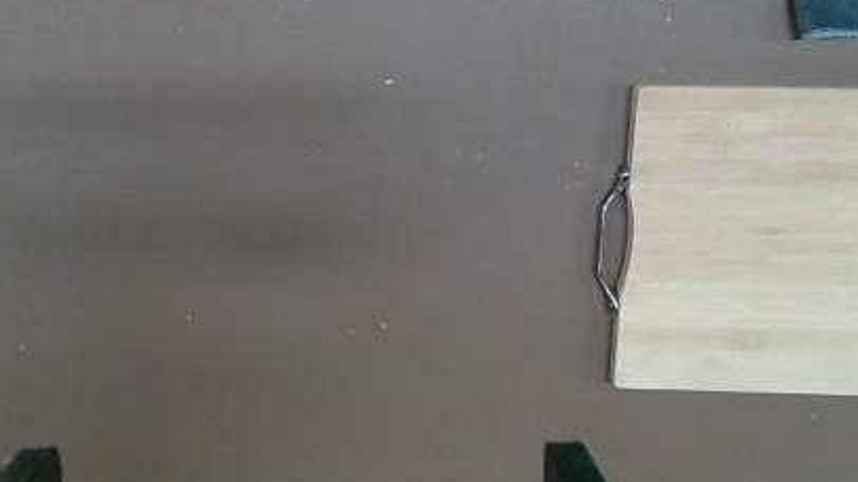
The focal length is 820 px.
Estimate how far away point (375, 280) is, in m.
0.642
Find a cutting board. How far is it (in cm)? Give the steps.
Pixel: (789, 271)
Opposite edges: (821, 392), (824, 90)
Span in pixels = √((824 - 821)² + (392 - 90)²) = 302 px
Actual span ≈ 23.6 cm
Depth = focal length × actual span / span in pixels = 820 × 23.6 / 302 = 64.1 cm
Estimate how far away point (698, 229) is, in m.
0.611
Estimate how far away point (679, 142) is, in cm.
59.9
